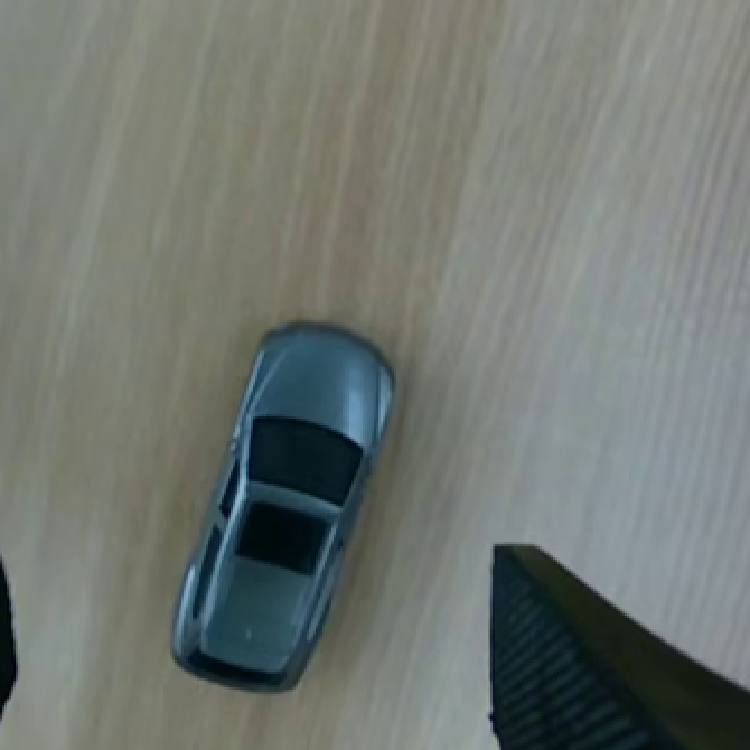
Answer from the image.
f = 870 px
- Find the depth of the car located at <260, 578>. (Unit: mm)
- Approximately 149 mm
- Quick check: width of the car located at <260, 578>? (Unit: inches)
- Approximately 1.0 in
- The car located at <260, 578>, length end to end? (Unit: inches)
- Approximately 2.6 in
